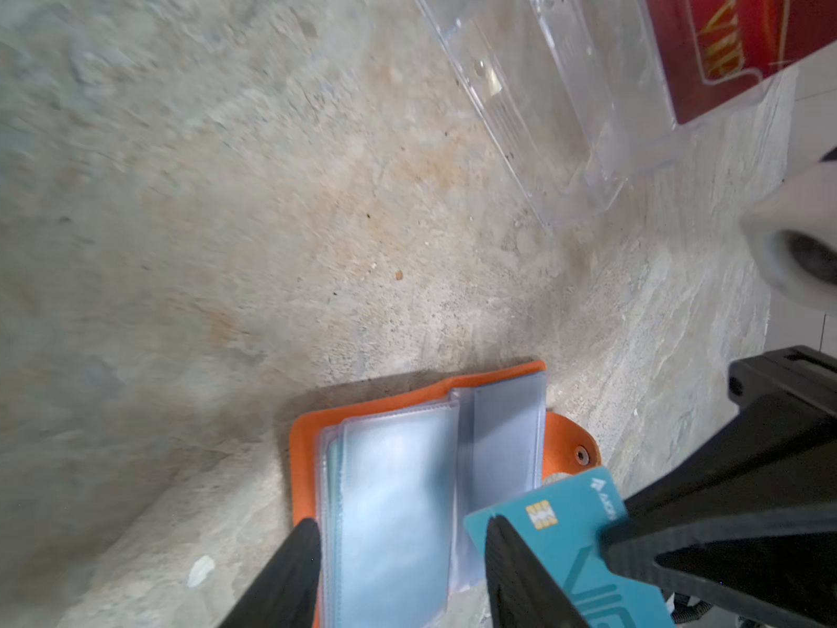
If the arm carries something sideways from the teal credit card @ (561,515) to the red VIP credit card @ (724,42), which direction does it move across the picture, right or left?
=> Right
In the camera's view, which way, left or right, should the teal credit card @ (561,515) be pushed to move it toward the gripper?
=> Left
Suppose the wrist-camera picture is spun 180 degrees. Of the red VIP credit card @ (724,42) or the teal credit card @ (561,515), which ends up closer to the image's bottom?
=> The red VIP credit card
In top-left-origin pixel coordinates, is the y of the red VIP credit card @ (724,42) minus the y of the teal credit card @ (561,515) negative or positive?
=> Negative
